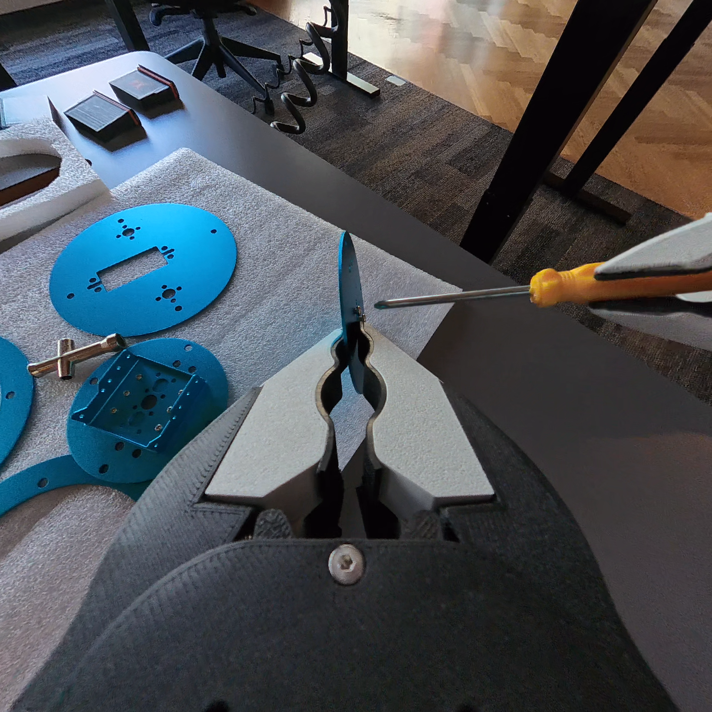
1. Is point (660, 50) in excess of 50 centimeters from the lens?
Yes.
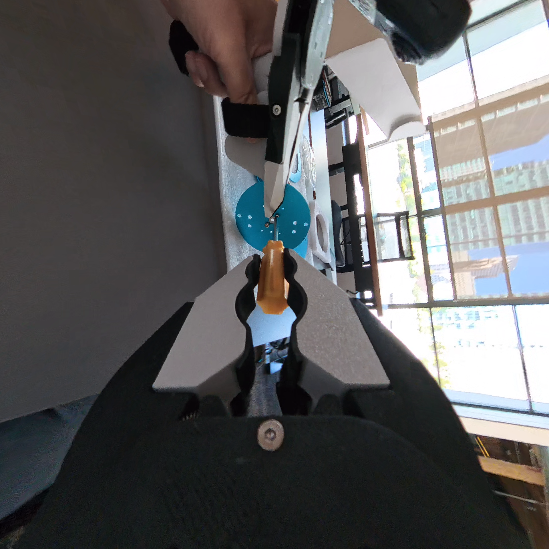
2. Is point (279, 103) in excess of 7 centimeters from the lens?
Yes.
